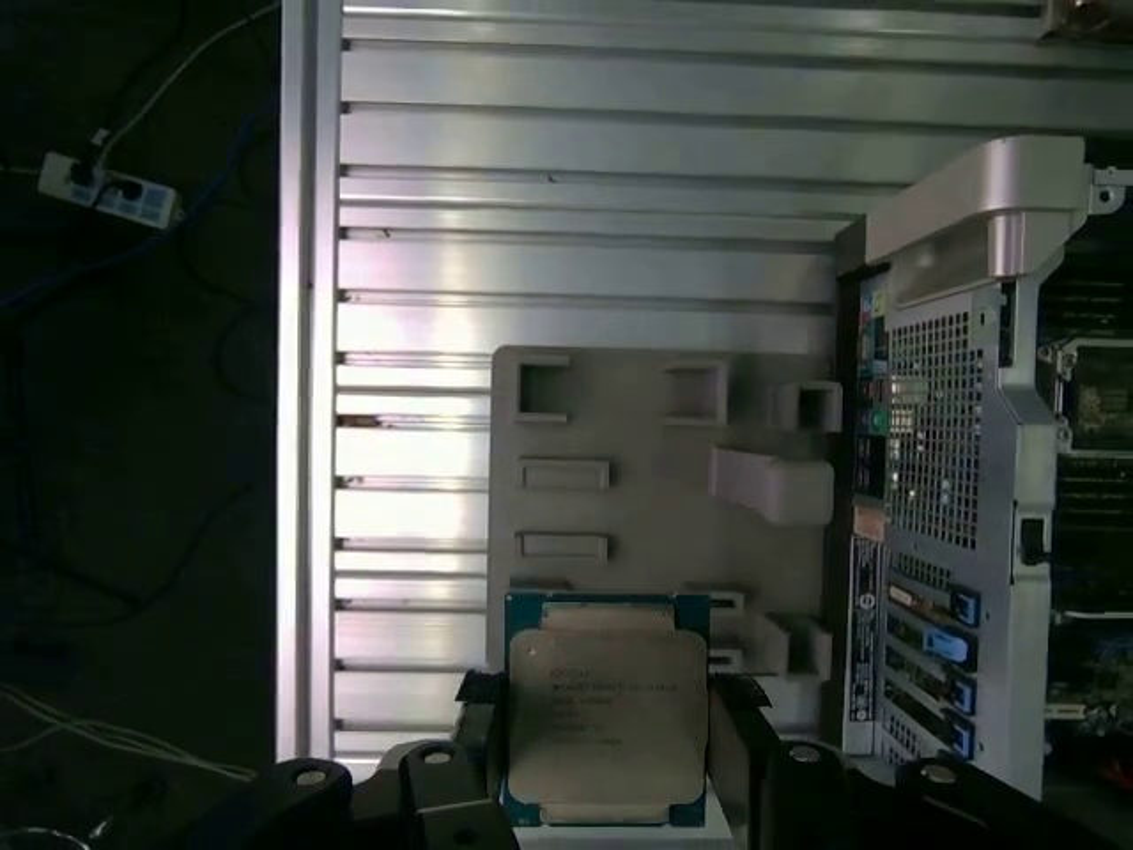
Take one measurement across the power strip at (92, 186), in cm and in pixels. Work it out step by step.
Physical span ≈ 24.3 cm
Edge pixels: (41, 171), (178, 213)
Span in pixels = sqrt((178 - 41)^2 + (213 - 171)^2) = 143 px
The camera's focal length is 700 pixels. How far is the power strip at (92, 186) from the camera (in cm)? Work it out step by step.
Depth = focal length * physical span / span in pixels = 700 * 24.3 / 143 = 119.0 cm
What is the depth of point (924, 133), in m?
0.451
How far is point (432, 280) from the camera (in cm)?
44.7
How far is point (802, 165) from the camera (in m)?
0.450
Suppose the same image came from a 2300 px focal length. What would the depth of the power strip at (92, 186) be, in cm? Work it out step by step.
Depth = focal length * physical span / span in pixels = 2300 * 24.3 / 143 = 390.8 cm
